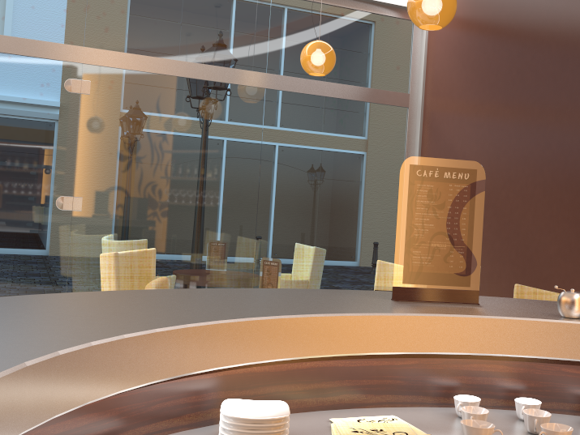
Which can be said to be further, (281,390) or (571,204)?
(571,204)

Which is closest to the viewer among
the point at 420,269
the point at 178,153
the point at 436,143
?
the point at 420,269

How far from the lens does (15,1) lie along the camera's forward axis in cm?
602

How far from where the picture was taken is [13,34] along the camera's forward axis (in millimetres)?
6024

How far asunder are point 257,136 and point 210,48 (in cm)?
91

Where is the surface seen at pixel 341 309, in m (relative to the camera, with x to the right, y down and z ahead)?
(0.13, 0.23, 1.76)

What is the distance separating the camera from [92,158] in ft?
20.6

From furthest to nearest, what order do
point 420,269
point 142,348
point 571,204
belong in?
point 571,204, point 420,269, point 142,348

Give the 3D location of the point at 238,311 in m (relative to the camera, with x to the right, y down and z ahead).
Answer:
(-0.11, 0.21, 1.63)

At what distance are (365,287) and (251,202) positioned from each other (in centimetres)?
147

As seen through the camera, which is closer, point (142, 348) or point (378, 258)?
point (142, 348)

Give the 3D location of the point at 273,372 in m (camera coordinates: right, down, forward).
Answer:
(-0.04, 0.39, 1.81)

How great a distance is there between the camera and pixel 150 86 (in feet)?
21.0

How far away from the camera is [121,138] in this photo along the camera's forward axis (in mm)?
6343

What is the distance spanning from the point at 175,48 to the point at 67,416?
5455 mm

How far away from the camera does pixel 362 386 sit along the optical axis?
1.92 meters

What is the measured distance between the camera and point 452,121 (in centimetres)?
675

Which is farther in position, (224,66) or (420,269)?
(224,66)

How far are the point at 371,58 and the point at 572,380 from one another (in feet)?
18.3

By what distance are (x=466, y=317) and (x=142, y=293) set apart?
0.82 metres

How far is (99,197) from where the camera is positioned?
6292mm

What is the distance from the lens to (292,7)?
6.85 m

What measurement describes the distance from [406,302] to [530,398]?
0.42 m
